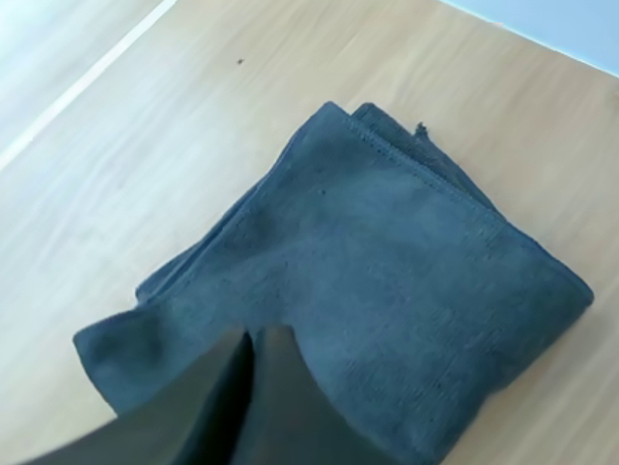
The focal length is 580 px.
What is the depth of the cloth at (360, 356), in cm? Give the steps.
Actual span ≈ 17.4 cm
Opposite edges: (219, 221), (452, 444)
Span in the image = √((452 − 219)² + (444 − 221)²) = 323 px
Depth = focal length × actual span / span in the image = 580 × 17.4 / 323 = 31.2 cm
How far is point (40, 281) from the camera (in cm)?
38.1
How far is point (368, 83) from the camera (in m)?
0.39
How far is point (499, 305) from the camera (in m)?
0.27
